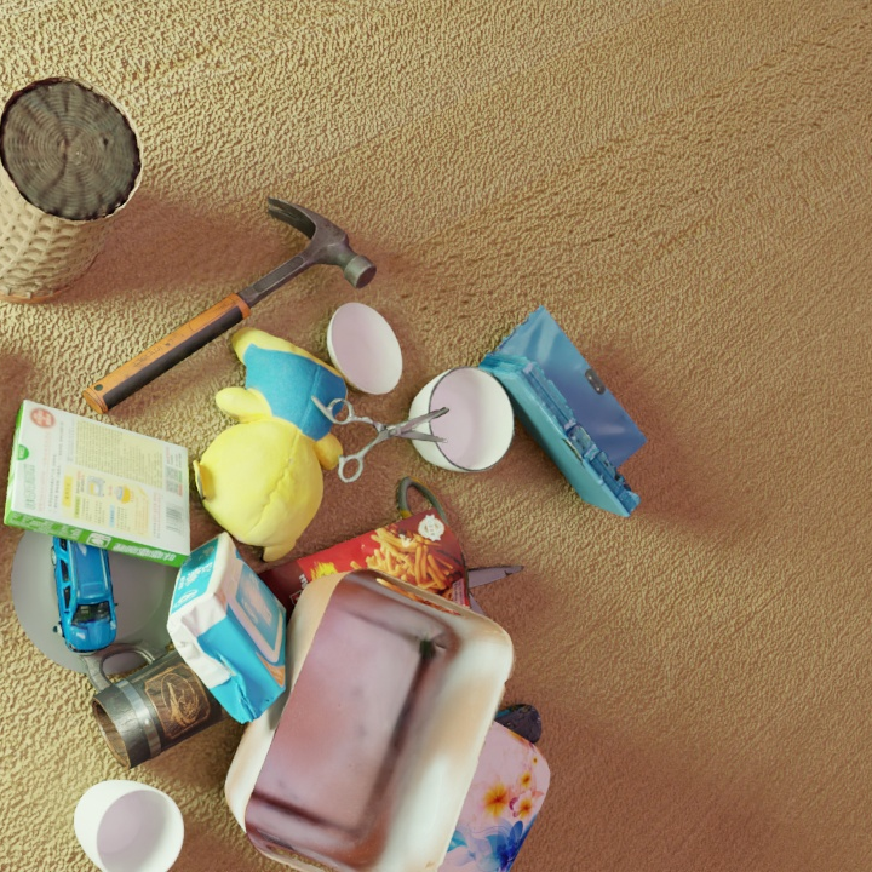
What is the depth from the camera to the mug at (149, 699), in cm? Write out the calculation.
Edges: (104, 735), (205, 685)
Real span parallel to the image plane: about 10.4 cm
Apparent span = sqrt((205 - 104)^2 + (735 - 685)^2) = 113 px
Focal length: about 1110 px
Distance from the camera = focal length * real span / apparent span = 1110 * 10.4 / 113 = 102.2 cm
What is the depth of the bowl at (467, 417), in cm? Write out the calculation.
Edges: (408, 414), (513, 414)
Real span parallel to the image plane: about 11.5 cm
Apparent span = 513 - 408 = 105 px
Distance from the camera = focal length * real span / apparent span = 1110 * 11.5 / 105 = 121.6 cm
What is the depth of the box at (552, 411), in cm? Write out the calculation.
Edges: (506, 336), (638, 504)
Real span parallel to the image plane: about 24.1 cm
Apparent span = sqrt((638 - 506)^2 + (504 - 336)^2) = 214 px
Distance from the camera = focal length * real span / apparent span = 1110 * 24.1 / 214 = 125.0 cm
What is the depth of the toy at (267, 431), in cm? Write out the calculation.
Edges: (301, 348), (242, 544)
Real span parallel to the image plane: about 20.3 cm
Apparent span = sqrt((301 - 242)^2 + (544 - 348)^2) = 205 px
Distance from the camera = focal length * real span / apparent span = 1110 * 20.3 / 205 = 109.9 cm
